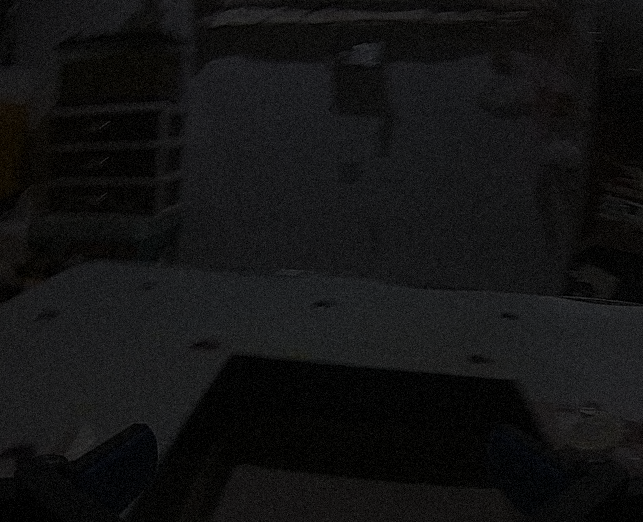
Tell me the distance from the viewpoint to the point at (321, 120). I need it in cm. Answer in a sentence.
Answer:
The point at (321, 120) appears at a camera distance of 130.2 cm.
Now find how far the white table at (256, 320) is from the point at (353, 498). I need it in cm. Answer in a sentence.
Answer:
The white table at (256, 320) lies at a distance from the point at (353, 498) of about 31.9 cm.
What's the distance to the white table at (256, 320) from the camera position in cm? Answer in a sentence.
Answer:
The depth at the white table at (256, 320) is 57.5 cm.
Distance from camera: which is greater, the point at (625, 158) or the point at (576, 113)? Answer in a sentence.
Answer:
Of the two, the point at (625, 158) and the point at (576, 113), the farther is the point at (625, 158).
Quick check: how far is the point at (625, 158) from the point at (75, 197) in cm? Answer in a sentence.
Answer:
The real-world distance between the point at (625, 158) and the point at (75, 197) is approximately 347.6 cm.
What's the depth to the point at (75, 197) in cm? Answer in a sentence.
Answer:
The point at (75, 197) has a depth from the camera of 115.7 cm.
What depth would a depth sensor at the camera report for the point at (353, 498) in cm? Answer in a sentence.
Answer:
Looking through the camera, the point at (353, 498) is about 28.0 cm away.
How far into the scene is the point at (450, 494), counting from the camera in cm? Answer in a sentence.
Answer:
Along the camera's viewing axis, the point at (450, 494) is 28.7 cm out.
